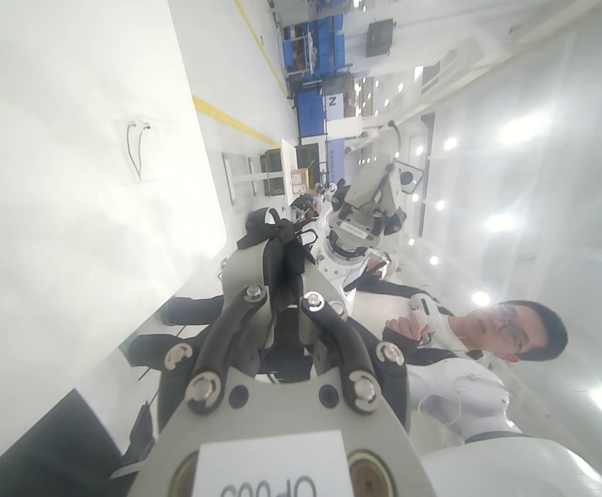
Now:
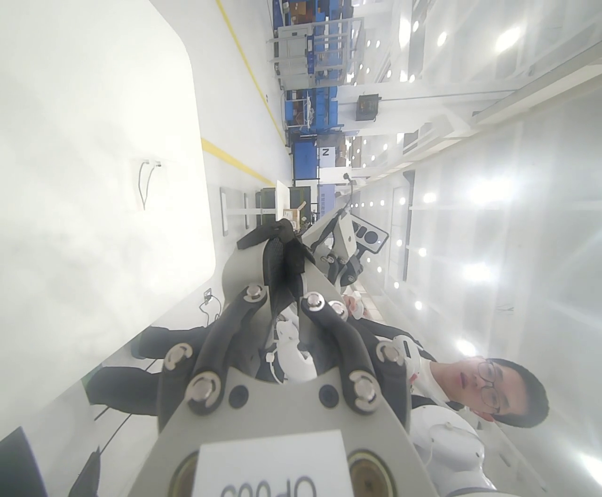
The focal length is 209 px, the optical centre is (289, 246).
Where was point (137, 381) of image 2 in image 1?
[170, 345]
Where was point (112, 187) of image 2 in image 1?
[100, 155]
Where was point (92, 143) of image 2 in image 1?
[66, 102]
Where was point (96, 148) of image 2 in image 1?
[72, 109]
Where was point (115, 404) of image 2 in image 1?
[155, 367]
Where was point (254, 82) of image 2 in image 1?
[245, 20]
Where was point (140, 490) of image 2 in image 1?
on the gripper
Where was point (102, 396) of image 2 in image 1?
[141, 360]
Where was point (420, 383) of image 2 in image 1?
[439, 337]
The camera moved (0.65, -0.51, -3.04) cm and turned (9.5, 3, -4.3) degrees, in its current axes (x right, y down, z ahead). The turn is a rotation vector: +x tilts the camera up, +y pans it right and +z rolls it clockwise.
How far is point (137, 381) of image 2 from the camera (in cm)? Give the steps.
Same point in image 1: (170, 345)
Lens distortion: small
With the camera's turn undone = (170, 345) rotated by (-9.5, -3, 4.3) degrees = (133, 385)
Disparity in x = 133 − 137 = -4 px, too small to triangulate
Estimated depth ≈ 85.5 cm
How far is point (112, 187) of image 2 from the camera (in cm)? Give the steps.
Same point in image 1: (100, 155)
Lens distortion: small
With the camera's turn undone = (100, 155) rotated by (-9.5, -3, 4.3) degrees = (98, 177)
Disparity in x = 98 − 112 = -14 px
Pixels from centre = 98 − 289 = -191 px
Depth = (focal length × move right − pixels from centre × move ahead) / disparity = (209 × 0.65 − (-191) × (-3.04)) / (-14) = (135.85 − 580.64) / (-14) = -444.79 / (-14) = 31.8 cm
